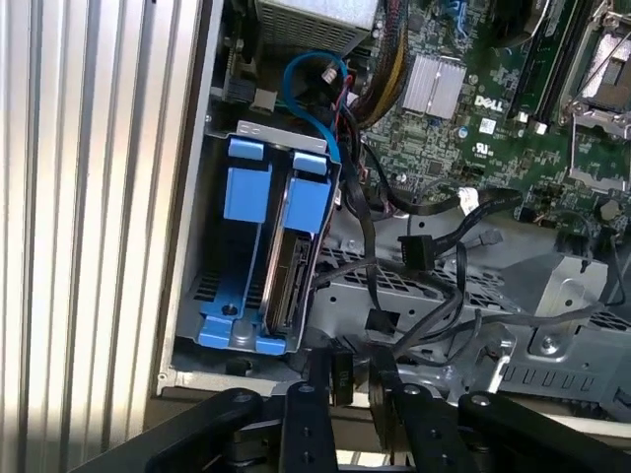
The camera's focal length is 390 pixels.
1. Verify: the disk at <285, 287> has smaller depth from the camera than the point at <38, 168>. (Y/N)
Y.
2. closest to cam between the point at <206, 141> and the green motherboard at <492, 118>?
The point at <206, 141>.
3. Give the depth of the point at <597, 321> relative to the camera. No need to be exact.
Approx. 0.33 meters.
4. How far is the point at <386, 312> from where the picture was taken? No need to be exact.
Approx. 0.29 meters.
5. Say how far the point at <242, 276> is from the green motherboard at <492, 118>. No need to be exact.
Approx. 0.25 meters.
